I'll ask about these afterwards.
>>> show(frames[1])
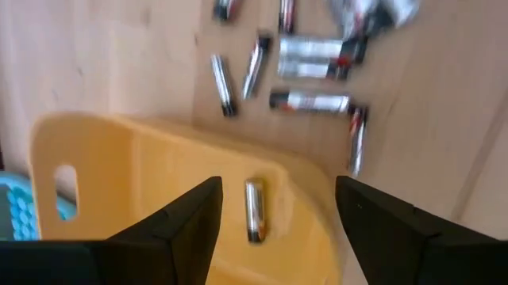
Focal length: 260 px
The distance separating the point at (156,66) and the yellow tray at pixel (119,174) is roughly 10.6 cm.
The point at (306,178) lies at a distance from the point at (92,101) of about 21.9 cm.
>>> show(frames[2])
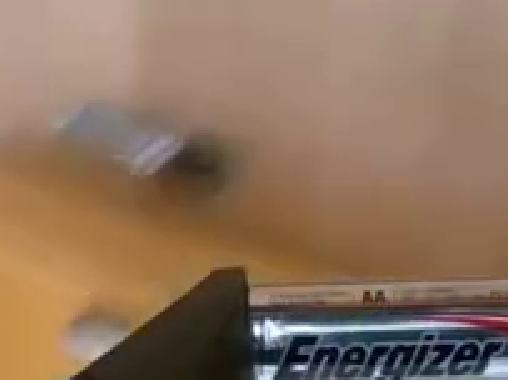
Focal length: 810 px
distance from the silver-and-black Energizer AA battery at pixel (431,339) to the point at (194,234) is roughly 12.9 cm
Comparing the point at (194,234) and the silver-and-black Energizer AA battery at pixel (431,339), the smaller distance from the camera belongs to the silver-and-black Energizer AA battery at pixel (431,339).
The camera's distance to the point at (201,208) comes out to 21.1 cm.
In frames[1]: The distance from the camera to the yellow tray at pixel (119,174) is 23.8 cm.
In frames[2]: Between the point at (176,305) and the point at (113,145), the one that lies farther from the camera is the point at (113,145).
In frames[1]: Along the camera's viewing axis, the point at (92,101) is 25.1 cm out.
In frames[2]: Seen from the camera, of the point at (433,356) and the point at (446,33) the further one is the point at (446,33).
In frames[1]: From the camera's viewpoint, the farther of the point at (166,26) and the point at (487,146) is the point at (166,26).
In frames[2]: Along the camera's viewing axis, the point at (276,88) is 19.3 cm out.
